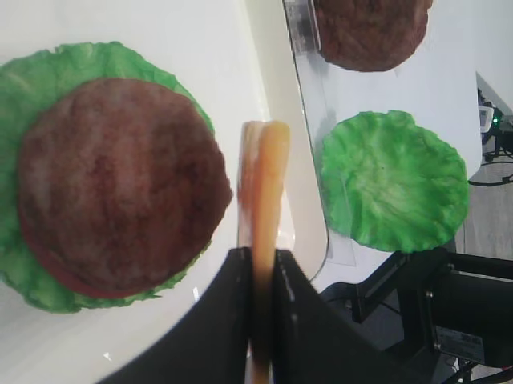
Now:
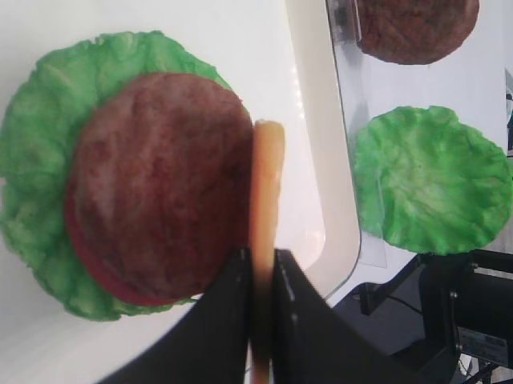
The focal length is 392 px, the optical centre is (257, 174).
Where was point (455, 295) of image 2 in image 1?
[431, 295]
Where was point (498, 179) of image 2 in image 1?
[454, 178]
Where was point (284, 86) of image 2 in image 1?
[249, 93]
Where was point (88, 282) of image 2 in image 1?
[48, 276]
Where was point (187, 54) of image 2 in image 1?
[147, 63]
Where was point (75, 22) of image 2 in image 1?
[39, 33]
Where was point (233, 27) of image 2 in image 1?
[196, 38]
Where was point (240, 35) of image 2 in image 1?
[204, 45]
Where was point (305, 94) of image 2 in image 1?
[270, 100]
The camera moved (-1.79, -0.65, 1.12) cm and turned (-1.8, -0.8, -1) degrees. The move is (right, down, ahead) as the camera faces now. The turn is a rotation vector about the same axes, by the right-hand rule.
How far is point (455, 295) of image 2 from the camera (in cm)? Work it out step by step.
In image 1: (431, 295)
Lens distortion: small
With the camera's turn undone = (431, 295) rotated by (1.8, 0.8, 1) degrees = (434, 285)
Disparity in x = 434 - 455 = -21 px
Pixels from centre = 434 - 257 = 177 px
Depth = (focal length · move right - pixels from centre · move ahead) / disparity = (392 · (-1.79) - 177 · 1.12) / (-21) = (-701.68 - 198.24) / (-21) = -899.92 / (-21) = 42.9 cm
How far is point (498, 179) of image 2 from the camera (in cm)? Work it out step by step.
In image 1: (454, 178)
Lens distortion: small
With the camera's turn undone = (454, 178) rotated by (1.8, 0.8, 1) degrees = (461, 169)
Disparity in x = 461 - 498 = -37 px
Pixels from centre = 461 - 257 = 204 px
Depth = (focal length · move right - pixels from centre · move ahead) / disparity = (392 · (-1.79) - 204 · 1.12) / (-37) = (-701.68 - 228.48) / (-37) = -930.16 / (-37) = 25.1 cm
